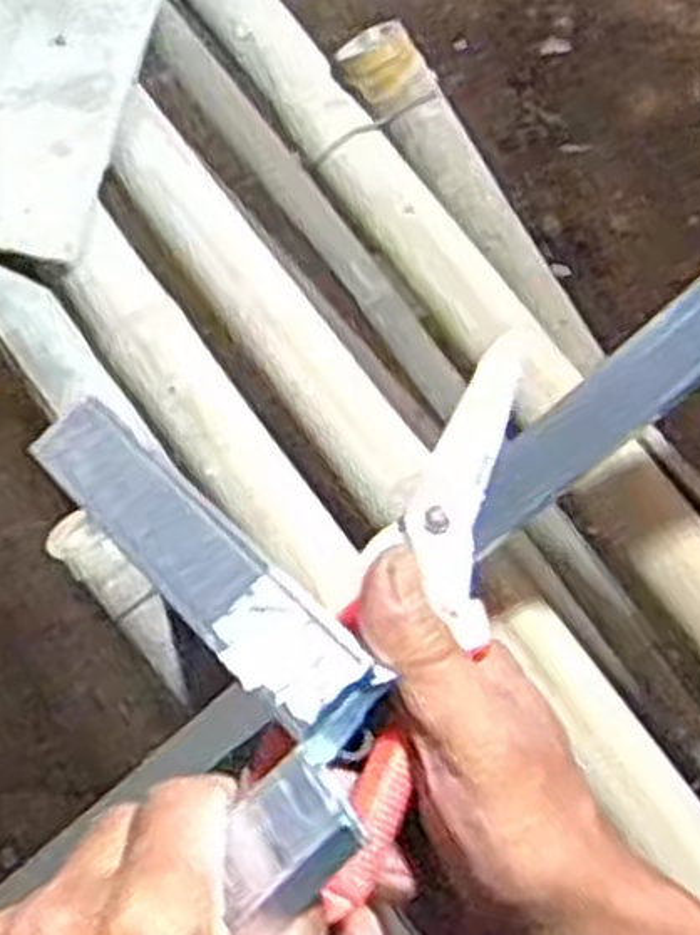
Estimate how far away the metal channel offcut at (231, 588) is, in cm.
38.1
